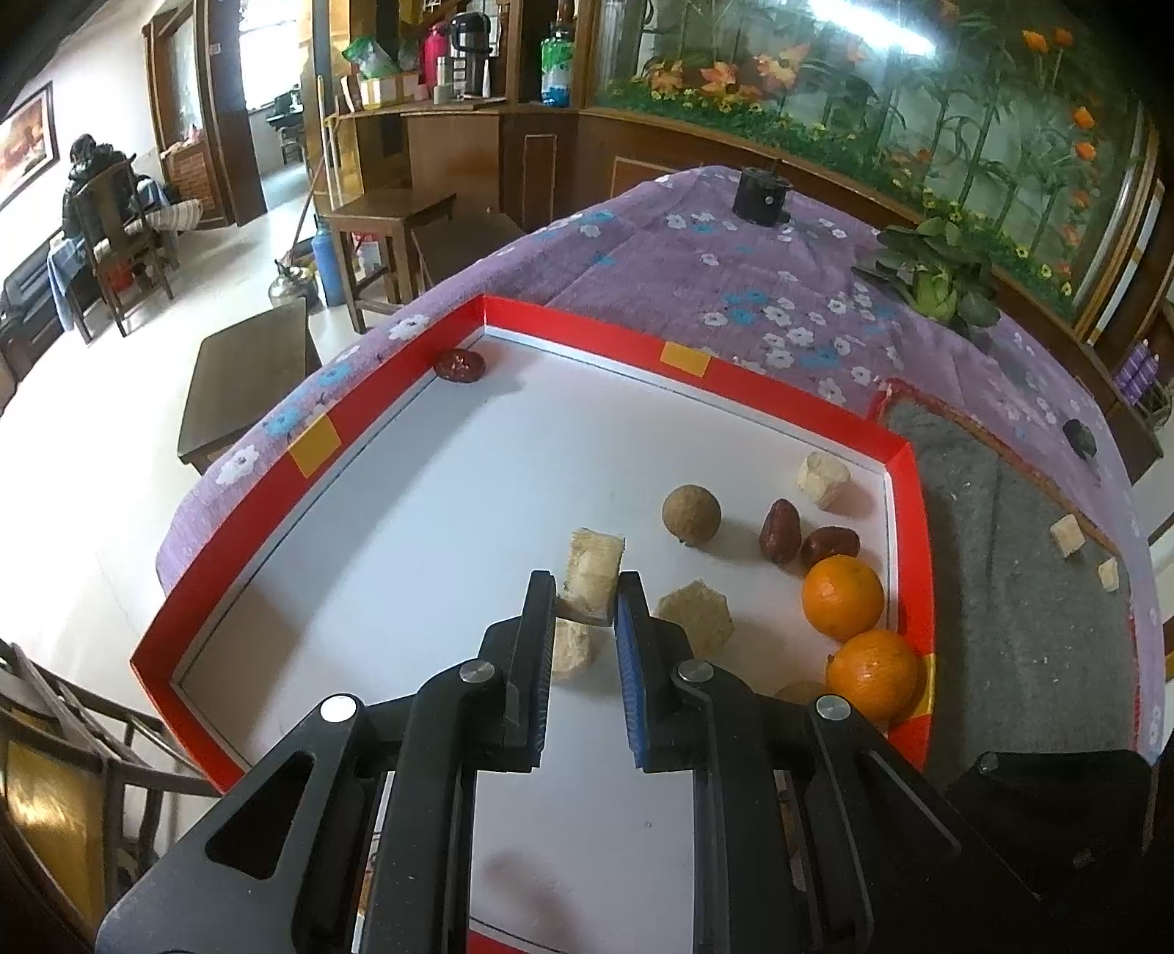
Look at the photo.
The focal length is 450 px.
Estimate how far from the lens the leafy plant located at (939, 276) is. 32.0cm
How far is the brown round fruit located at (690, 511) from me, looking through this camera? 15.9cm
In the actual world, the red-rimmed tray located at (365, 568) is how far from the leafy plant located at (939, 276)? 53.6cm
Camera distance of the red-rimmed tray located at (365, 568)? 15.5cm
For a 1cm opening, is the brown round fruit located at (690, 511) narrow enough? Nope
